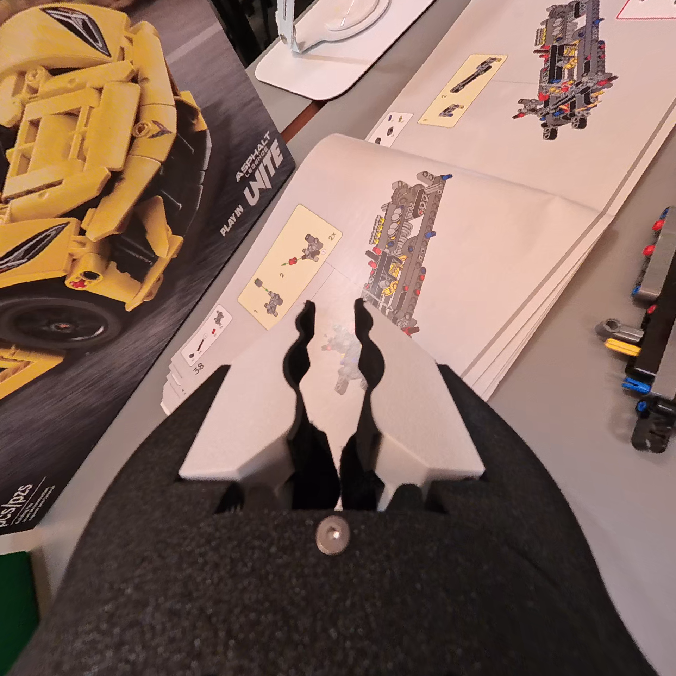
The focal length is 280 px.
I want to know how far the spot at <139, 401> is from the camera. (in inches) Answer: Maybe 9.4 in.
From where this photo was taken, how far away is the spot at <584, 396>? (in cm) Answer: Somewhere near 14.2 cm.
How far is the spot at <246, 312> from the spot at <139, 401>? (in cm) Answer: 12.1 cm
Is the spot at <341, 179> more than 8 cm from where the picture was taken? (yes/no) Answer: Yes
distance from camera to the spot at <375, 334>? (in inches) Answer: It's about 4.4 in away.
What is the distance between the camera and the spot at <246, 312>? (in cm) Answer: Roughly 22.8 cm from the viewpoint.
